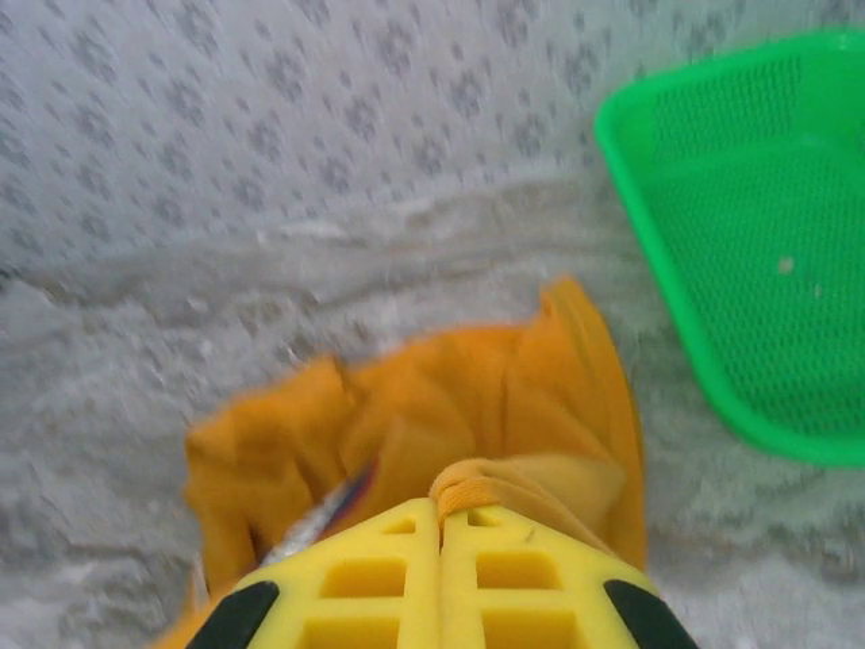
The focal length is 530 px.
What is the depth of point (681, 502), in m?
0.373
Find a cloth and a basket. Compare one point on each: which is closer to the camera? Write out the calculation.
Cloth: at (515, 415), depth ≈ 40.6 cm
Basket: at (734, 152), depth ≈ 52.4 cm
Comparison: 40.6 < 52.4
Closer: cloth
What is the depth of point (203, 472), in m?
0.434
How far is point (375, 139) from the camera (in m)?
0.590
